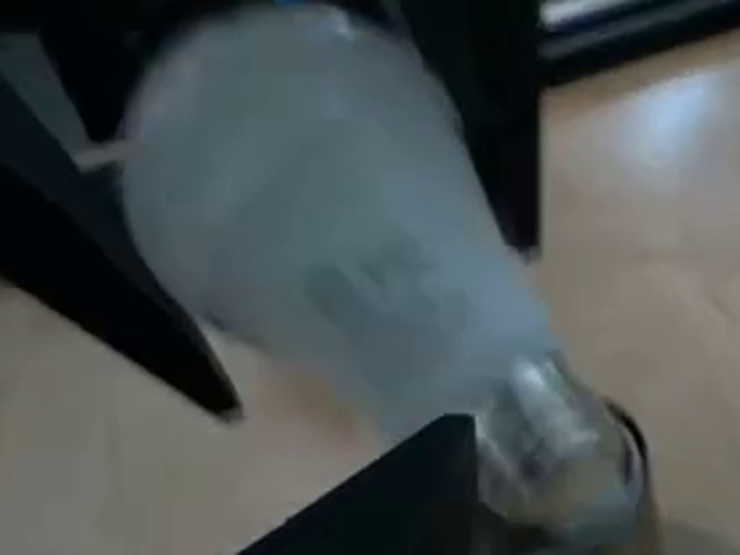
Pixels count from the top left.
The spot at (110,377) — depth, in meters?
Its depth is about 0.380 m.

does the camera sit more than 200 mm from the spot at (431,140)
no

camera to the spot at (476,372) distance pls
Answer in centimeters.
Depth: 13.1 cm.

